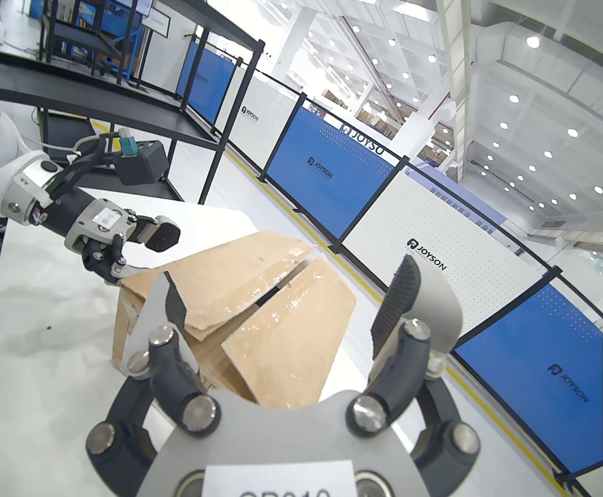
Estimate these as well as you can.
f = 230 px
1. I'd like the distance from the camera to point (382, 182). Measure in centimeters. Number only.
219.6
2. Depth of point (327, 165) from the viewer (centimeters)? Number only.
248.4
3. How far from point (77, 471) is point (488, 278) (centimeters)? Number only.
247.0
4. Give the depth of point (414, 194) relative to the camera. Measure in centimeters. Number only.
208.9
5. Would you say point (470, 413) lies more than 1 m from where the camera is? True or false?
True
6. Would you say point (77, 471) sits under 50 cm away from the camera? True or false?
True
